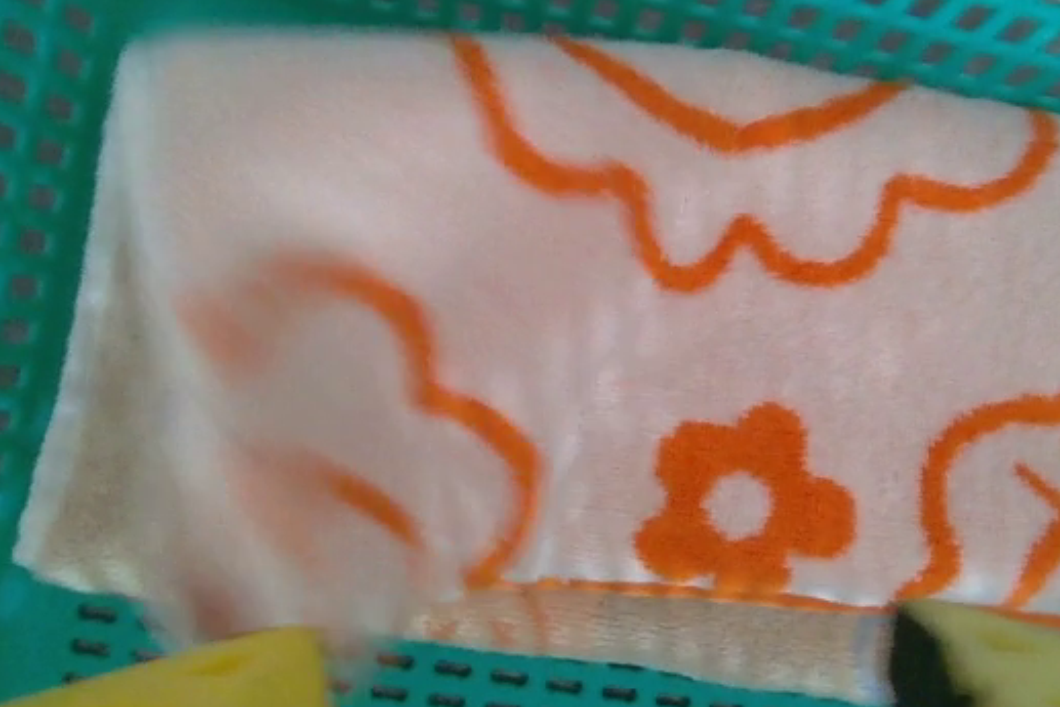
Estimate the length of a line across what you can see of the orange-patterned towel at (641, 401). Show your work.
True span: about 12.4 cm
Edge pixels: (635, 594), (654, 47)
Span in the image = sqrt((654 - 635)^2 + (594 - 47)^2) = 547 px
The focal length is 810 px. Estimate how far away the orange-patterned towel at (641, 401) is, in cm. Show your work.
Distance from the camera = focal length * true span / span in the image = 810 * 12.4 / 547 = 18.4 cm
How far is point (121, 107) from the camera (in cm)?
17.9
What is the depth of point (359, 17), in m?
0.199
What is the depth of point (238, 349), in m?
0.182
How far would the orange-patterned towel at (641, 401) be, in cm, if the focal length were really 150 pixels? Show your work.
Distance from the camera = focal length * true span / span in the image = 150 * 12.4 / 547 = 3.4 cm
